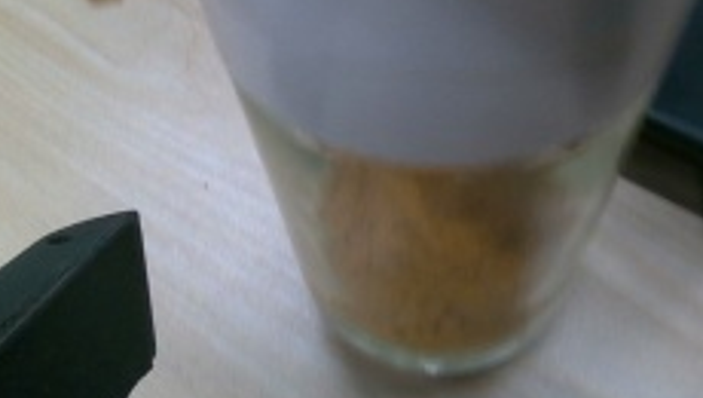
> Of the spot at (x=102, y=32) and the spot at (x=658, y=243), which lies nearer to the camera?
The spot at (x=658, y=243) is in front.
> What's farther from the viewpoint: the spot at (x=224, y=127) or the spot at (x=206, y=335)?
That's the spot at (x=224, y=127).
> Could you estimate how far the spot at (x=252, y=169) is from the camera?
I'd say 18.1 centimeters.
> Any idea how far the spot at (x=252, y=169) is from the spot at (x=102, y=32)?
7.5 centimeters
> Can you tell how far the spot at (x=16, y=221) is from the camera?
17.8 centimeters from the camera.
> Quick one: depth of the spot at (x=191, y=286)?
Depth: 16.5 centimeters.
